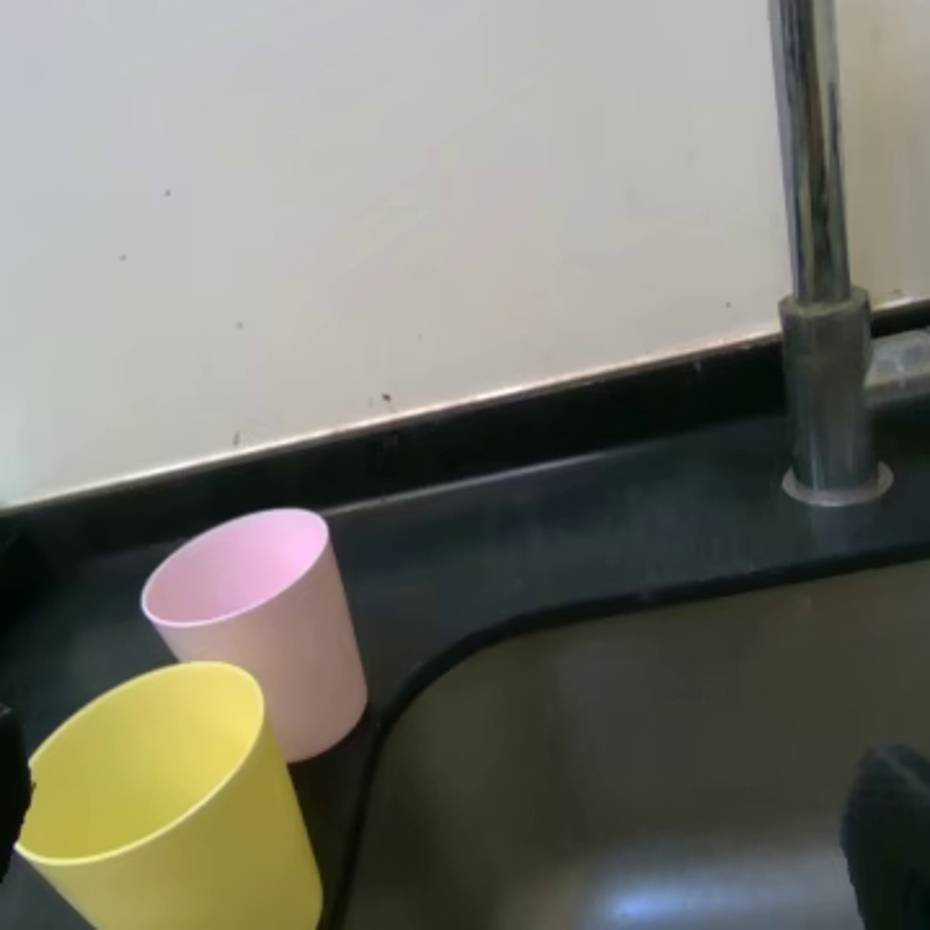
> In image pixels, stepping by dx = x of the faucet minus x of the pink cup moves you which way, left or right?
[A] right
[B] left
A
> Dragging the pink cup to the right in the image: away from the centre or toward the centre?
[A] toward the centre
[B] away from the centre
A
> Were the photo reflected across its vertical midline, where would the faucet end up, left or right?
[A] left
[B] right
A
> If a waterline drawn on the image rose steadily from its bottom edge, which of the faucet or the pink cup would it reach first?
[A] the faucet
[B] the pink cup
B
